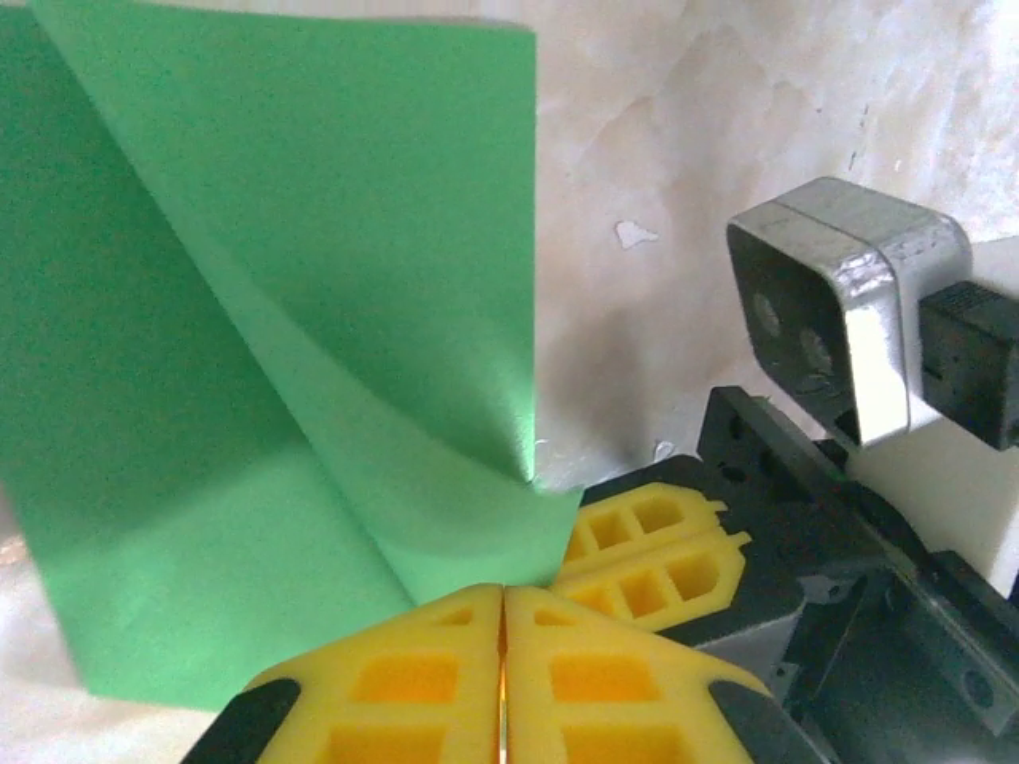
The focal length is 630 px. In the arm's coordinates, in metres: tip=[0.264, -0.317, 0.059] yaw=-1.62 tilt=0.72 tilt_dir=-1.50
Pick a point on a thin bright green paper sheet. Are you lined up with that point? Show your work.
Thin bright green paper sheet: pixel (271, 460)
Where the gripper would land if lowered straight down: (366, 504)
Gap right in the picture ≈ -0.016 m
Gap up in the picture ≈ 0.013 m
Picture right, in the arm's axes = (cos(yaw), sin(yaw)) = (cos(-1.62), sin(-1.62)) = (-0.049, -0.999)
Picture up, in the arm's axes = (-sin(yaw), cos(yaw)) = (0.999, -0.049)
Move = gap right × picture right + gap up × picture up = -0.016 × (-0.049, -0.999) + 0.013 × (0.999, -0.049) = (0.014, 0.015) m
Goal = tip + move = (0.264, -0.317) + (0.014, 0.015) = (0.278, -0.302) m
Distance to move = √(0.014² + 0.015²) = 0.021 m
Lined up (within 0.02 m)? 0.021 ≥ 0.02, so no
